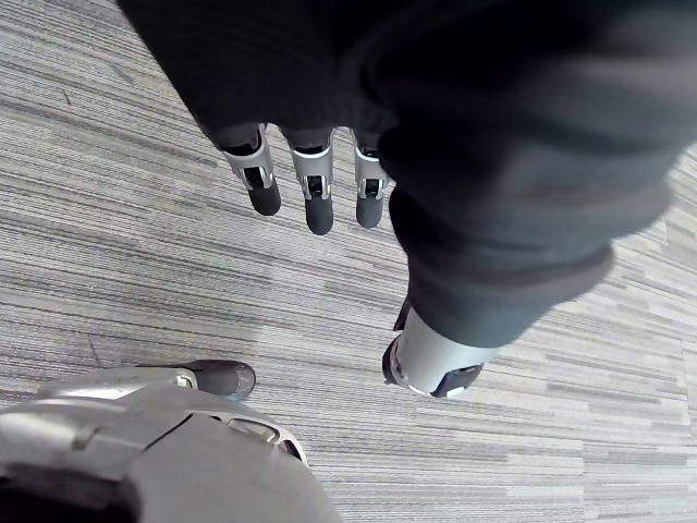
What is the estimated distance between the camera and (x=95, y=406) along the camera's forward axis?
13.9cm

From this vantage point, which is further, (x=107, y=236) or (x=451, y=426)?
(x=451, y=426)

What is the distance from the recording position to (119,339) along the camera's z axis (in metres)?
0.486

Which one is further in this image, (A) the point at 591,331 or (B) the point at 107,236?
(A) the point at 591,331

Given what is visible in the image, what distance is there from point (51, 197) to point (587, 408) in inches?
46.23

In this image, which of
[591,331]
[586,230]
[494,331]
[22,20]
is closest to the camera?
[586,230]

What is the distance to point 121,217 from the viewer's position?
501mm

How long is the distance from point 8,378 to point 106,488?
0.514 metres

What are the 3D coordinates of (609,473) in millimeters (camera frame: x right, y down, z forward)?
(633, 502, 825)

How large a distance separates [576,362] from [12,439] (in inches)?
39.96

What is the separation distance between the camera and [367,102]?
7.0cm

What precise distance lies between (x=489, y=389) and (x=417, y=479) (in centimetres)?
24.7

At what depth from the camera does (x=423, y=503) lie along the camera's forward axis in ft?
2.070

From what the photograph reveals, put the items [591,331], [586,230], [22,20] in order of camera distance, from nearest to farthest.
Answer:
[586,230]
[22,20]
[591,331]

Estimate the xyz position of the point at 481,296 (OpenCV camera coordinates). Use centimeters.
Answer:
(2.9, 0.6, 7.7)

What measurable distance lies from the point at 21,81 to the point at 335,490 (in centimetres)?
80.5

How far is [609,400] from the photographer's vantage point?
0.868 metres

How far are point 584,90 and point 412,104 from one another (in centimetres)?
2.7

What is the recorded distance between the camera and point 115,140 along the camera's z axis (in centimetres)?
50.7

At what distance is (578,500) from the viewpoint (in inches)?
30.55

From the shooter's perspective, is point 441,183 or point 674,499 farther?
point 674,499

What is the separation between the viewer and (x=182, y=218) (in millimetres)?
532

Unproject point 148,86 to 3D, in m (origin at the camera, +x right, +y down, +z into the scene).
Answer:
(-0.337, -0.302, 0.530)
